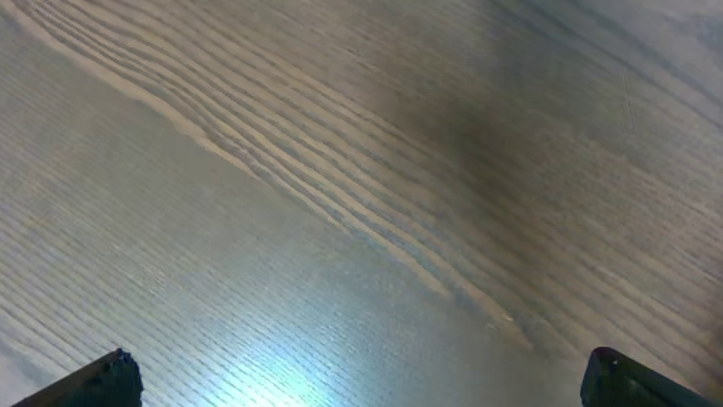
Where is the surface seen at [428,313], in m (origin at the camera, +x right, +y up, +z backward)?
(0.044, -0.072, -0.304)

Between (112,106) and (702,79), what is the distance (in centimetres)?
41.2

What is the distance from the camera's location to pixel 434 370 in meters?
0.30

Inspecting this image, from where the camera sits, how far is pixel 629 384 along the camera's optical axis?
7.7 centimetres

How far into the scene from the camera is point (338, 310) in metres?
0.30

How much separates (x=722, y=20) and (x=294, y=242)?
13.17 inches

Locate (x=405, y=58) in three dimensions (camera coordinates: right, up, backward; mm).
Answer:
(31, 102, -328)

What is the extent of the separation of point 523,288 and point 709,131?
0.550ft

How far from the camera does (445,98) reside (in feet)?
1.06

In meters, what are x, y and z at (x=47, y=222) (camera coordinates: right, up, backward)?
(-0.218, -0.013, -0.316)

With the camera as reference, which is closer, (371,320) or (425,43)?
(371,320)

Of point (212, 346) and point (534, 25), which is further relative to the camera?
point (534, 25)

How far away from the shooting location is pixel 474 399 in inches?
11.67

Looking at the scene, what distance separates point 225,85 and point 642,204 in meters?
0.30

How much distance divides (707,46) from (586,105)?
96mm

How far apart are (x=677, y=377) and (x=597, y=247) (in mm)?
95

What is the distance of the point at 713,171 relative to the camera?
0.31m

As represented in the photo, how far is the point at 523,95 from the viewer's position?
323mm

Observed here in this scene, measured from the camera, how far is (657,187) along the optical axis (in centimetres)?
31.3

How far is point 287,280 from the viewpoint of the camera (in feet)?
1.01
